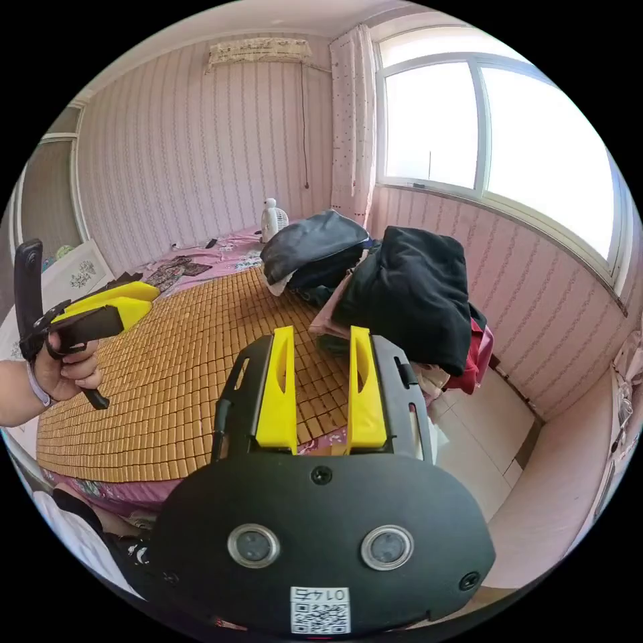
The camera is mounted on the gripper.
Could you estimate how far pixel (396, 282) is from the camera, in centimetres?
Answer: around 29.3 centimetres
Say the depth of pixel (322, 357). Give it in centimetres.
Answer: around 43.7 centimetres
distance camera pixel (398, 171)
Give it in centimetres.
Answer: around 129.2 centimetres
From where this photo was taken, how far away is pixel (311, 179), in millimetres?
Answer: around 1621 millimetres
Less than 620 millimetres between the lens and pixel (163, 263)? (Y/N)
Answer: N
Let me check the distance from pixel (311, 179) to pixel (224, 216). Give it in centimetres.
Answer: around 97.6 centimetres
